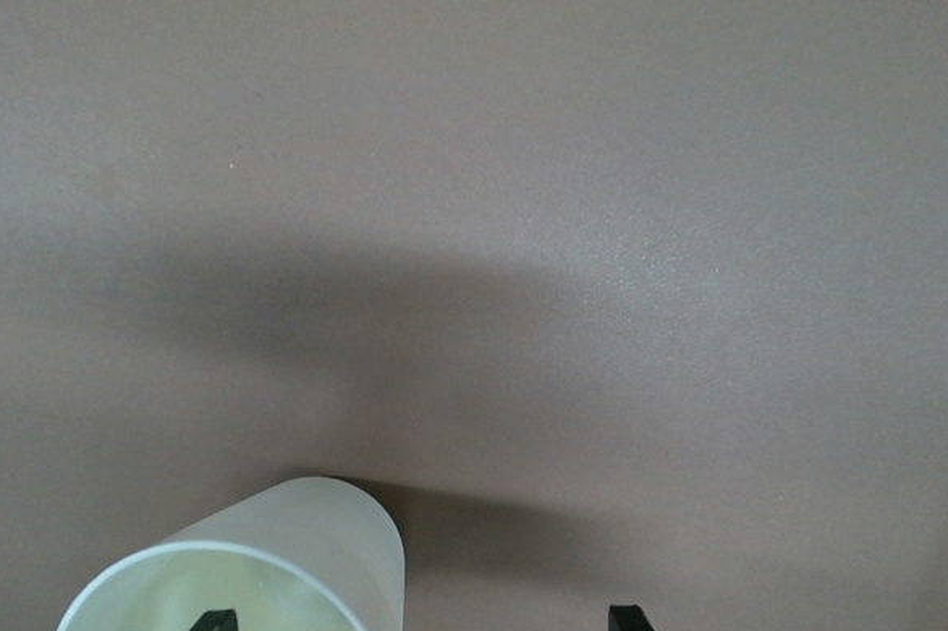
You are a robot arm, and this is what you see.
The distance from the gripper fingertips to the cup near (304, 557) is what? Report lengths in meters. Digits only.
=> 0.045
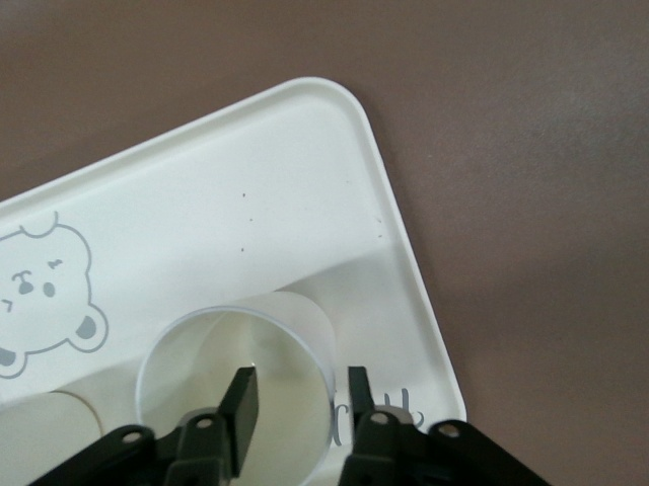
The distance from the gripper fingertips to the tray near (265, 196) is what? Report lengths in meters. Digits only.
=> 0.107
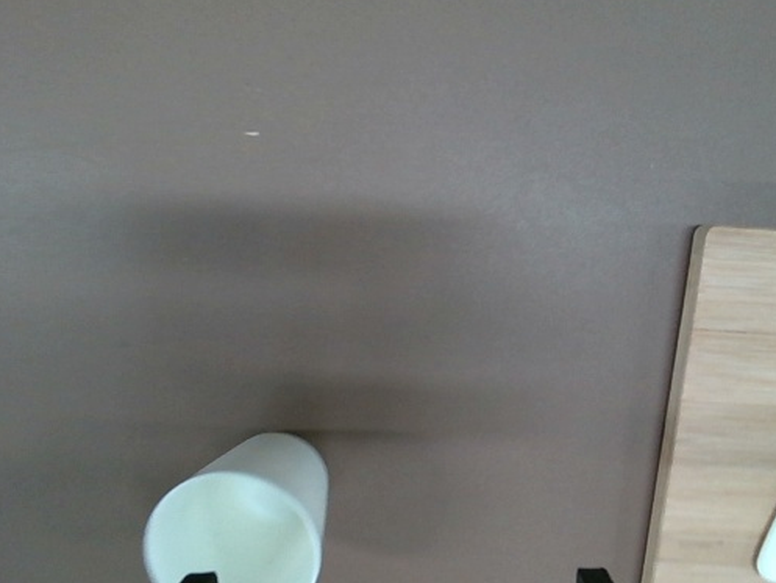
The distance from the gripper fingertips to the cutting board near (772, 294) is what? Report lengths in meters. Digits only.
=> 0.247
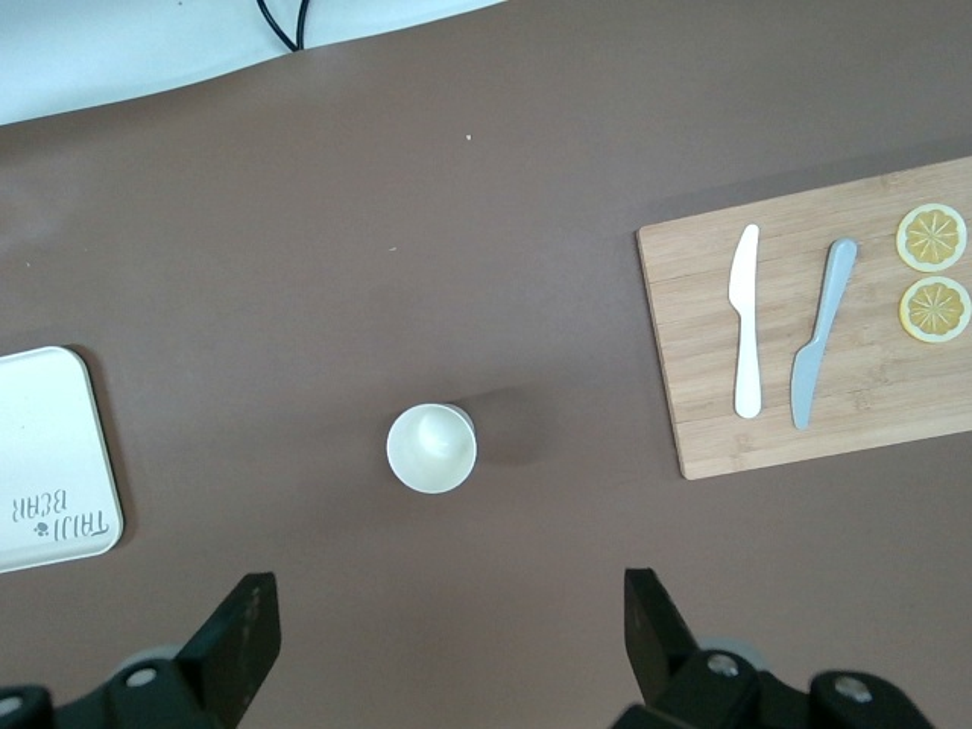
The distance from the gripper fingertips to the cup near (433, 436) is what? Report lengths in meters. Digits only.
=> 0.390
